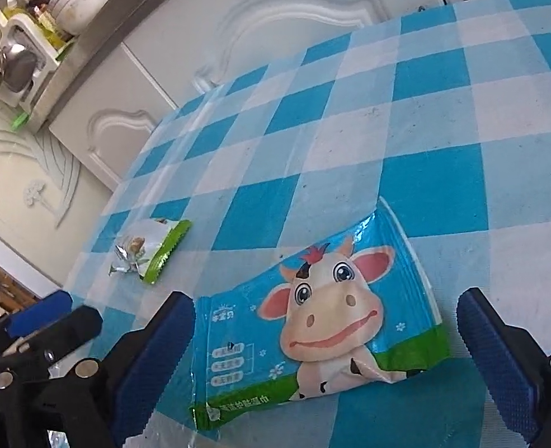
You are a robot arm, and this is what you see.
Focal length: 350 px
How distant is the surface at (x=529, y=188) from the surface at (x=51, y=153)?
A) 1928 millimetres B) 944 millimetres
B) 944 millimetres

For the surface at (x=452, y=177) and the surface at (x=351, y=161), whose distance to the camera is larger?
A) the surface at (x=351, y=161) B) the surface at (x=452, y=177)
A) the surface at (x=351, y=161)

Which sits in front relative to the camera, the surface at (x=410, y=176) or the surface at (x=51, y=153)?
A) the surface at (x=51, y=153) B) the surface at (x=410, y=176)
B) the surface at (x=410, y=176)

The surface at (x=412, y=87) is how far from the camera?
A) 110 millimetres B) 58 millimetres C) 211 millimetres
C) 211 millimetres

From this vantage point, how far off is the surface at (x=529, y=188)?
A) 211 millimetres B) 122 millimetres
B) 122 millimetres

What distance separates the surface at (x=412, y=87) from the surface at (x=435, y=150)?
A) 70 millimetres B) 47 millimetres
A) 70 millimetres

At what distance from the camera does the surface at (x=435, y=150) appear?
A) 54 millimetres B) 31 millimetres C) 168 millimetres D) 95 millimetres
C) 168 millimetres

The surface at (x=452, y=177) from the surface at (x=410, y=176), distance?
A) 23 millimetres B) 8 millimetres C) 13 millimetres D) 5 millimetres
A) 23 millimetres

